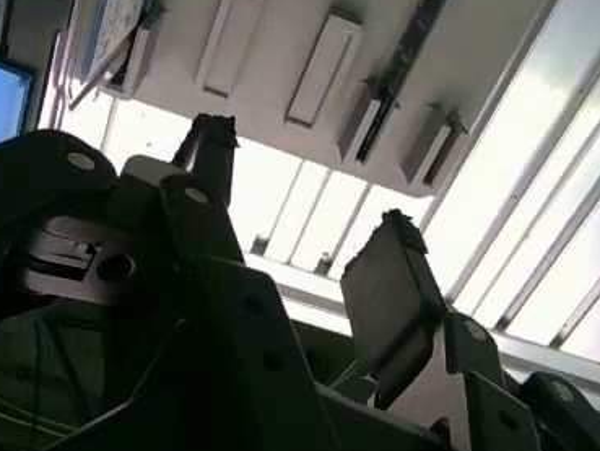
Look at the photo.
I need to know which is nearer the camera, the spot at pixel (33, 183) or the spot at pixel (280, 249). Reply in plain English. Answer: That would be the spot at pixel (33, 183).
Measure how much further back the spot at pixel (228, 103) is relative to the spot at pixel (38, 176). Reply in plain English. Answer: Depth difference is 8.9 inches.
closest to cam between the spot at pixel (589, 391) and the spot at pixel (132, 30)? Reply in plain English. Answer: Going with the spot at pixel (132, 30).
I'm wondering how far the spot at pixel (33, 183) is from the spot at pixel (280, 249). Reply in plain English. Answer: Somewhere around 11.2 inches.
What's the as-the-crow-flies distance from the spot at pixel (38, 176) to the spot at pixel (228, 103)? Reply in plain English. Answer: Roughly 9.1 inches in a straight line.
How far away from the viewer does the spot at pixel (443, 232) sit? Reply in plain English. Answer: Estimated at 14.6 inches.
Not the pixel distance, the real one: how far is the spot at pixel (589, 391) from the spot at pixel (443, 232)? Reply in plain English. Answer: About 6.5 inches.
